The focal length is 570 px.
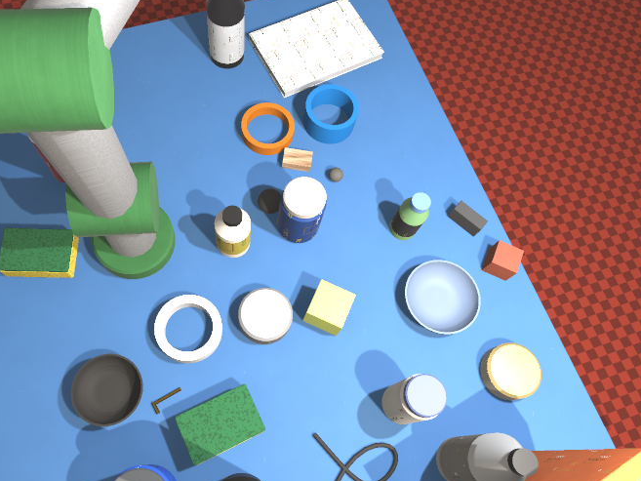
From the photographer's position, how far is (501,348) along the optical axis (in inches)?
35.82

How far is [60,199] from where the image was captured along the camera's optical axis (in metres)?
0.94

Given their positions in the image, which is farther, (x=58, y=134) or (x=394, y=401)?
(x=394, y=401)

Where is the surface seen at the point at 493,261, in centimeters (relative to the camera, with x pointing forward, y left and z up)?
(95.2, -27.9, -3.5)

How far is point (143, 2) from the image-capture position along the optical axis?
186.9 cm

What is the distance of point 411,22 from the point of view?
1977mm

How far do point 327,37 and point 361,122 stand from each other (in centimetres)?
18.8

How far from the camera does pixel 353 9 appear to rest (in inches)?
44.84

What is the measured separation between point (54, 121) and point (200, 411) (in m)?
0.50

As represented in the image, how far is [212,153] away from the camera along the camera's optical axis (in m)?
1.00

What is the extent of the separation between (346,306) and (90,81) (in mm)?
546

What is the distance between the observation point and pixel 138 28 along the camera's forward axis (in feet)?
3.54

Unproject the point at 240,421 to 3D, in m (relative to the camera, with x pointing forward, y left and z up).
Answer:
(0.812, 0.115, -0.261)

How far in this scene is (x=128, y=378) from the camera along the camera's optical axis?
2.768 ft

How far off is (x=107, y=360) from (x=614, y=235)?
1532 mm

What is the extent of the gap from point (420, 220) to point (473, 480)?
382mm

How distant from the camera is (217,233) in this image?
0.87 m

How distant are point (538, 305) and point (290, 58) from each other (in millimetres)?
625

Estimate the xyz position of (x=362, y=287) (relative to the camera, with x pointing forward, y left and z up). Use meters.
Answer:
(0.952, -0.068, -0.078)
